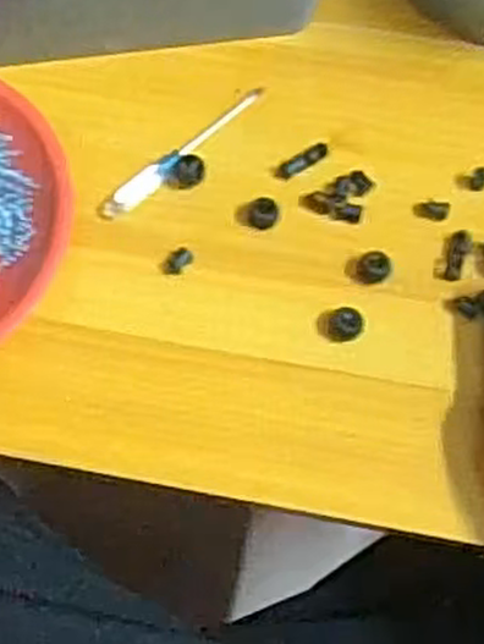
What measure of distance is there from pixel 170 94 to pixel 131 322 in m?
0.149

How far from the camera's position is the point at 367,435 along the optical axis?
1.597ft

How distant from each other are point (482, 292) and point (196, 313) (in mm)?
154

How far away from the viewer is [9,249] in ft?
1.660

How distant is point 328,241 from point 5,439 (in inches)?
8.02

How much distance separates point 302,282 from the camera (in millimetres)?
514

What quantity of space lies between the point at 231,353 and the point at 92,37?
0.217 m

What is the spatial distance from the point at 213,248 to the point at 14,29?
182mm

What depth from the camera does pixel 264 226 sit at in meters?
0.526

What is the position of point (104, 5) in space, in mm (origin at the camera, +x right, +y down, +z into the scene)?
(-83, -190, 557)

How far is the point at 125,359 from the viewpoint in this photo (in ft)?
1.648

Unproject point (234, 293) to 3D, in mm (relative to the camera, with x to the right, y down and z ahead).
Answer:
(-5, -16, 512)

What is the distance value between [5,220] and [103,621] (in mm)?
220

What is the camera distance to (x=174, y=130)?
55.2 centimetres

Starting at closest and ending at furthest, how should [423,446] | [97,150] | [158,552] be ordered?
[423,446], [97,150], [158,552]

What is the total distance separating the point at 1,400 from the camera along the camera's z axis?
1.603 feet

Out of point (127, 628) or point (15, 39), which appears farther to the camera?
point (15, 39)

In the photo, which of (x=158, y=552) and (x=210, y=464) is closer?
(x=210, y=464)

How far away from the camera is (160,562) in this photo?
30.37 inches

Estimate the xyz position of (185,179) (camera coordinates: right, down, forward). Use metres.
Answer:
(-0.032, -0.081, 0.532)

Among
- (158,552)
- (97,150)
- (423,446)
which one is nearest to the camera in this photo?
(423,446)

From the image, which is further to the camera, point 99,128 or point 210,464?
point 99,128

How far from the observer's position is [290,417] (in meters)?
0.495
